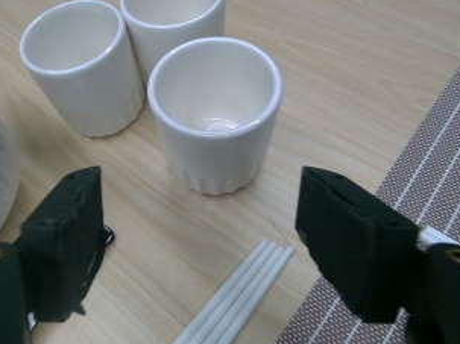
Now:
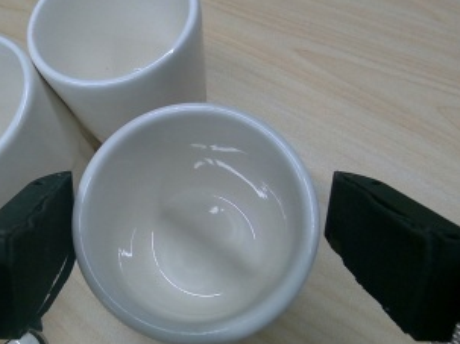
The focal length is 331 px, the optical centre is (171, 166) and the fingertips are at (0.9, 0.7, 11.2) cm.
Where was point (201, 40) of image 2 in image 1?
[224, 13]
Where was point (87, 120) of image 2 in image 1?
[146, 61]
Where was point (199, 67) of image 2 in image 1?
[221, 28]
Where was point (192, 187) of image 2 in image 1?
[214, 102]
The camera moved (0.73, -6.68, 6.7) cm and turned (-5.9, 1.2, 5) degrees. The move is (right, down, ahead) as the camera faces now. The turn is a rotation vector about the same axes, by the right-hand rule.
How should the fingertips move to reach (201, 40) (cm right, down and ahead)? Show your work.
In image 1: (224, 13)
Lens distortion: small
Without the rotation = (224, 13) rotated by (5.9, -1.2, -5) degrees = (204, -34)
Shift in y = -34 − 40 = -74 px
Pixels from centre = -34 − 166 = -200 px
Depth = (focal length × move down − pixels from centre × move ahead) ÷ shift = (331 × (-6.68) − (-200) × 6.7) ÷ (-74) = (-2211.08 − (-1340)) ÷ (-74) = -871.08 ÷ (-74) = 11.8 cm
Right of the camera = (x − centre x) × depth ÷ focal length = (201 − 171) × 11.8 ÷ 331 = 1.1 cm
Down from the camera = (y − centre y) × depth ÷ focal length = (40 − 166) × 11.8 ÷ 331 = -4.5 cm
From the fingertips = (right, down, depth) − fingertips = (1.1, -4.5, 11.8) − (0.9, 0.7, 11.2) = (0.2, -5.2, 0.6) cm
Between the fingers? no
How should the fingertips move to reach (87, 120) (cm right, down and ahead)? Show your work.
In image 1: (146, 61)
Lens distortion: small
Without the rotation = (146, 61) rotated by (5.9, -1.2, -5) degrees = (127, 25)
Shift in y = 25 − 120 = -95 px
Pixels from centre = 25 − 166 = -141 px
Depth = (focal length × move down − pixels from centre × move ahead) ÷ shift = (331 × (-6.68) − (-141) × 6.7) ÷ (-95) = (-2211.08 − (-944.7)) ÷ (-95) = -1266.38 ÷ (-95) = 13.3 cm
Right of the camera = (x − centre x) × depth ÷ focal length = (87 − 171) × 13.3 ÷ 331 = -3.4 cm
Down from the camera = (y − centre y) × depth ÷ focal length = (120 − 166) × 13.3 ÷ 331 = -1.8 cm
From the fingertips = (right, down, depth) − fingertips = (-3.4, -1.8, 13.3) − (0.9, 0.7, 11.2) = (-4.3, -2.5, 2.1) cm
Between the fingers? no
